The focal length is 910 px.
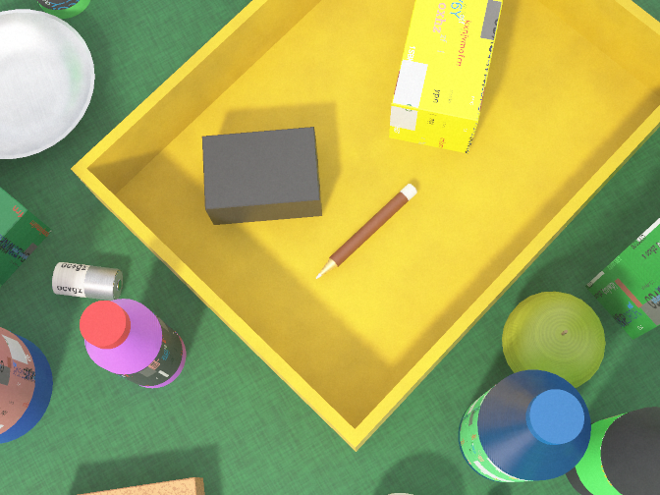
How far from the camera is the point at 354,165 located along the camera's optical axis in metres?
0.76

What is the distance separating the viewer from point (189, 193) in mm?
760

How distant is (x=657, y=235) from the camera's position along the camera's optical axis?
0.56 metres

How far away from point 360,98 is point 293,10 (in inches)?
3.72

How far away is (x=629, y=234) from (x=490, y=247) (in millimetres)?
114

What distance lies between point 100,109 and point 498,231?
356 millimetres

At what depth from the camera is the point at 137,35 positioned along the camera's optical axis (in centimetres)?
80.3

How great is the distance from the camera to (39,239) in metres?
0.75

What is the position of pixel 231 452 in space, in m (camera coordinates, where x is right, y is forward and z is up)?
(-0.077, 0.707, -0.160)

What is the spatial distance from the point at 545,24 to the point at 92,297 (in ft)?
1.47

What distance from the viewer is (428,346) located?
720 mm

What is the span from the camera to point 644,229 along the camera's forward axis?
74.1 cm

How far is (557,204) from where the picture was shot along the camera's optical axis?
0.75m

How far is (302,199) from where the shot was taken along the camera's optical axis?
708 millimetres

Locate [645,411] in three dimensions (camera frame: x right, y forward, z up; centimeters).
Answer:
(19.7, 56.3, -10.2)

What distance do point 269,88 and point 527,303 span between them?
11.38 inches

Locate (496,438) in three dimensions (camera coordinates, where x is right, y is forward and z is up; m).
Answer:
(0.101, 0.551, -0.116)

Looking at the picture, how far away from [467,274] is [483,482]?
16.4cm
